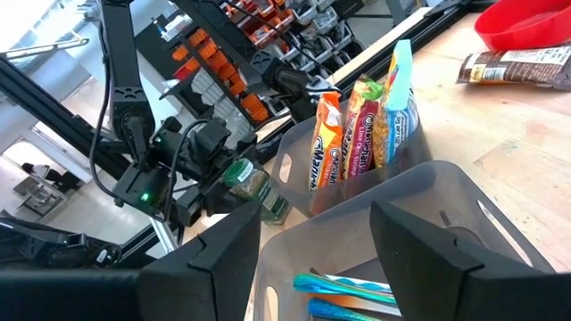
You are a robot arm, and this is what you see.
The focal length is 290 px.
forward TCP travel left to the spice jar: 11.1 inches
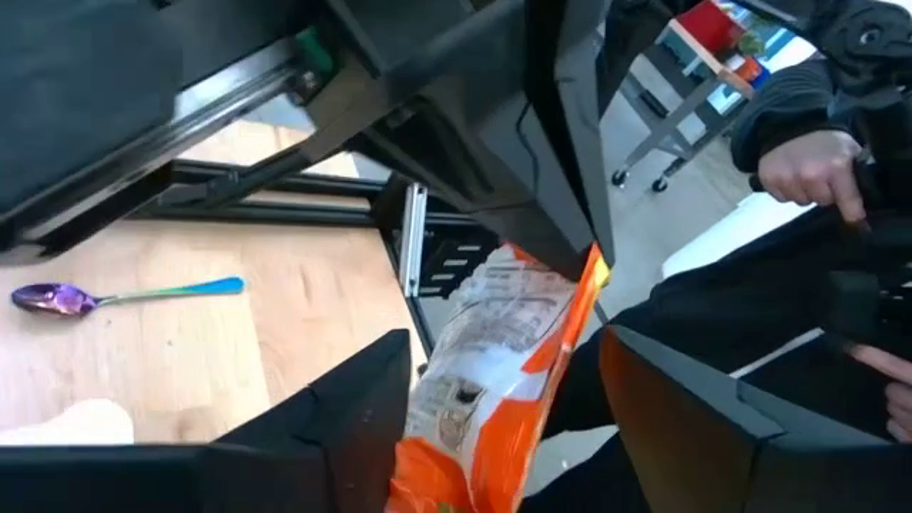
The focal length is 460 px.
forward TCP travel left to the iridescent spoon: 9.5 inches
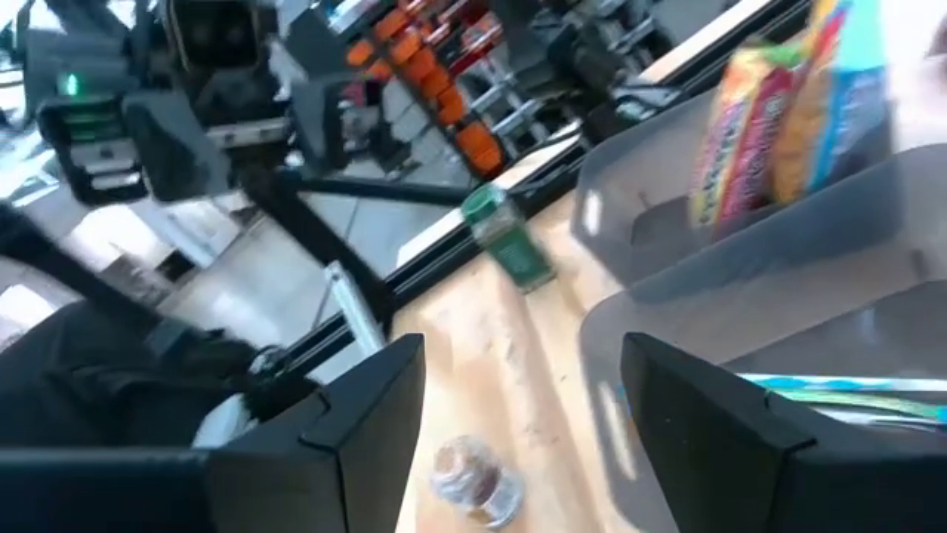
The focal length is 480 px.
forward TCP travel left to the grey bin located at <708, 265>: 6.0 inches
